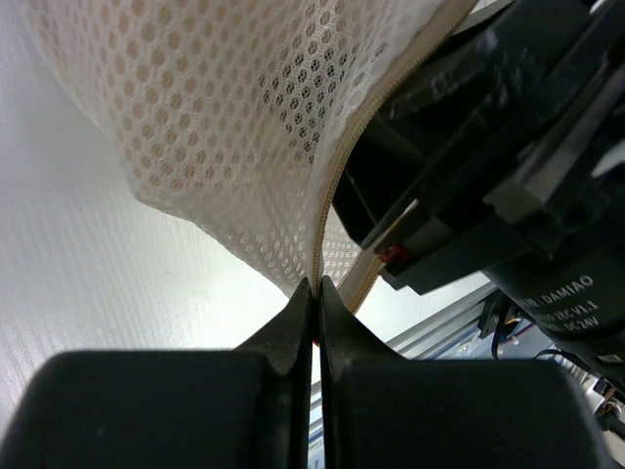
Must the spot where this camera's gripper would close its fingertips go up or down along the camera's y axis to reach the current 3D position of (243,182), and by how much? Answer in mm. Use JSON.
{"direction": "up", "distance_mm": 37}

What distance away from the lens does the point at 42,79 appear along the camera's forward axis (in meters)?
0.13

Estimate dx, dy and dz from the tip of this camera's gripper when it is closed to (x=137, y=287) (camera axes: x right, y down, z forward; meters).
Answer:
(-0.086, 0.007, 0.036)

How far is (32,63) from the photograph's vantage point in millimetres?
127

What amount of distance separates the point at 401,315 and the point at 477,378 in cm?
34.3

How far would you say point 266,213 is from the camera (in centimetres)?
13.5

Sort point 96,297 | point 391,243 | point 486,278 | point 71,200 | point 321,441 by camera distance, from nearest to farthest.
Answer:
point 321,441
point 391,243
point 71,200
point 96,297
point 486,278

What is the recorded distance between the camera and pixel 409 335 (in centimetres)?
39.3

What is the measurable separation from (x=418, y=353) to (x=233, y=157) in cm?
36.5

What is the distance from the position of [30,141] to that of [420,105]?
135mm

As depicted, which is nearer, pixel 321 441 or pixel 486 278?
pixel 321 441

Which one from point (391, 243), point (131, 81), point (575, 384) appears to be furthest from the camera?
point (391, 243)

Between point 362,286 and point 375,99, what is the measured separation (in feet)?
0.23

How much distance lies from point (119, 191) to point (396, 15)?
0.416 feet

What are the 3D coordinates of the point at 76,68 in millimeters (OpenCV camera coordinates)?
(-76, -53, 119)

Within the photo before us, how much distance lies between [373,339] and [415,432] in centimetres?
5.9

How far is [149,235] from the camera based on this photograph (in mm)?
178

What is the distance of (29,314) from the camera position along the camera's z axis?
6.33 inches

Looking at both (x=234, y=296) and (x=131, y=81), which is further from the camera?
(x=234, y=296)

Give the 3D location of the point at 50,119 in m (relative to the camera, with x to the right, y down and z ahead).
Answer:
(-0.096, -0.042, 0.136)

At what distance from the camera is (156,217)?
176mm

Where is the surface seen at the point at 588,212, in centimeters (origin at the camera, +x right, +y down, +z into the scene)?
(6.4, -0.6, 8.9)

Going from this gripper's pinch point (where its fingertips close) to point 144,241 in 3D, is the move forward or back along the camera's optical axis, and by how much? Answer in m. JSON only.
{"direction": "forward", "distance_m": 0.028}

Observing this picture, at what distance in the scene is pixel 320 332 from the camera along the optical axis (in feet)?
0.30

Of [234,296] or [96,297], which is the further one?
[234,296]

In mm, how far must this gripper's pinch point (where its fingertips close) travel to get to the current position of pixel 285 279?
12

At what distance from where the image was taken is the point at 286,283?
155mm
